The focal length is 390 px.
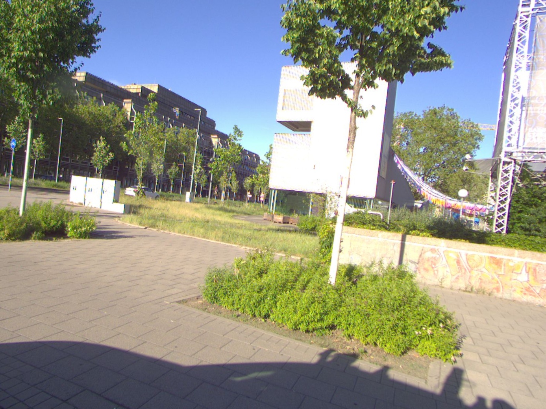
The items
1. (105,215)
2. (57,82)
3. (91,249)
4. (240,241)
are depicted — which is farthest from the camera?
(105,215)

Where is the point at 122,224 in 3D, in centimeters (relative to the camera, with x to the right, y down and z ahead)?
(-484, 62, 1205)

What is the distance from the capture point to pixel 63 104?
8602 mm

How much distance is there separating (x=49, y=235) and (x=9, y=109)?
65909 mm

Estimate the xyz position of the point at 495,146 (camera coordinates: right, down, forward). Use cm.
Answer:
(978, -249, 1836)

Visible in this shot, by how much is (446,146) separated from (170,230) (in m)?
77.5

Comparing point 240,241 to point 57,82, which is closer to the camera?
point 57,82

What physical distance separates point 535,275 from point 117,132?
257 feet

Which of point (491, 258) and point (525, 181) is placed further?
point (525, 181)

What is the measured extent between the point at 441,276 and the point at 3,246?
27.8 ft

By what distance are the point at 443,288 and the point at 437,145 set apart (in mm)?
64404

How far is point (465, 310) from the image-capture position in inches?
254

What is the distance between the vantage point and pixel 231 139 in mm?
37637

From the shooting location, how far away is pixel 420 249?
27.9ft

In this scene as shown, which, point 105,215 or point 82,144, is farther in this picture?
point 82,144

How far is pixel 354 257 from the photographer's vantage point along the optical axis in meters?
9.04

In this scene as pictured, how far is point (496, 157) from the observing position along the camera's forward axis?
16860 millimetres

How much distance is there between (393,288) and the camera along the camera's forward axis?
5513 millimetres

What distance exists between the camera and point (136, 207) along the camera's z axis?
793 inches

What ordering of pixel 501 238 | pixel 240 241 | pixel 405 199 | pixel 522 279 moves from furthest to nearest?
pixel 405 199 → pixel 501 238 → pixel 240 241 → pixel 522 279

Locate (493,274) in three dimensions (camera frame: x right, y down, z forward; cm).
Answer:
(422, 130, 799)

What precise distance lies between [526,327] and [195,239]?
24.6ft

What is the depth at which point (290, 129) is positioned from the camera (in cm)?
3908
